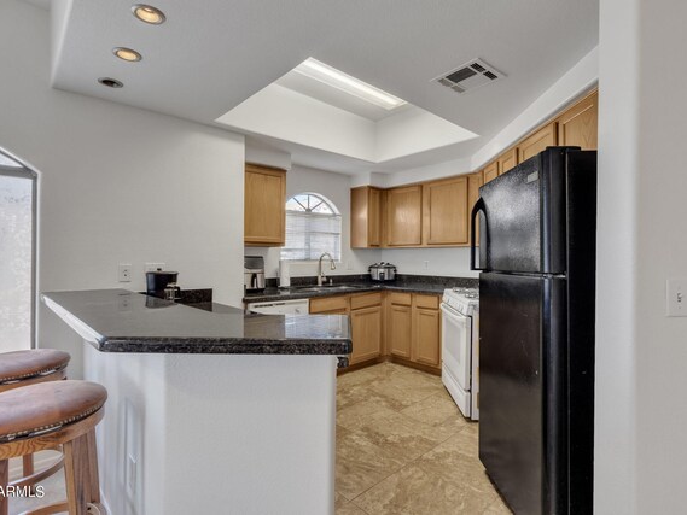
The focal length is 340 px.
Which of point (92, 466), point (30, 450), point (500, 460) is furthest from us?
point (500, 460)

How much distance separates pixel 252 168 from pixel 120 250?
143 cm

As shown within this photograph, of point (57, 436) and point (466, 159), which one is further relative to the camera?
point (466, 159)

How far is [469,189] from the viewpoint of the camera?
3823 mm

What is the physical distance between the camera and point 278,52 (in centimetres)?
183

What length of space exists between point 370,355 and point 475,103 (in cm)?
285

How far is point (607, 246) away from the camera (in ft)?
3.96

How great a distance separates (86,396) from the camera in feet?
4.00

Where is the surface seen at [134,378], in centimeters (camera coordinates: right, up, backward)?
(-75, -44, -124)

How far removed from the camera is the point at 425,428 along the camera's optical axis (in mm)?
2561

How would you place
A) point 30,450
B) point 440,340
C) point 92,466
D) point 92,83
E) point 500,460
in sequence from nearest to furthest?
point 30,450 < point 92,466 < point 500,460 < point 92,83 < point 440,340

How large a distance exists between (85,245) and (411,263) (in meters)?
3.65

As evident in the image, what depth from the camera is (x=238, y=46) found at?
5.82 ft

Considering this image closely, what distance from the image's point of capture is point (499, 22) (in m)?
1.62

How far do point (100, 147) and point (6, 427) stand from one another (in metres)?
1.95

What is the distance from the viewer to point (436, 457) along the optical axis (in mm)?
2184

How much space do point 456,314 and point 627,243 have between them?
1979 millimetres

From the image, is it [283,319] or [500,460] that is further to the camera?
[500,460]

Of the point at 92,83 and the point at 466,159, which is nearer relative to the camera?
the point at 92,83

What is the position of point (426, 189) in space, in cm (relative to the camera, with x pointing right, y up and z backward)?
(103, 84, -424)

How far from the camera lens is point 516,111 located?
2.59 meters

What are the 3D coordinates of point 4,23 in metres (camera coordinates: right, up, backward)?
(-2.01, 1.39, -2.04)

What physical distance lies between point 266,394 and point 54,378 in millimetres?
1355
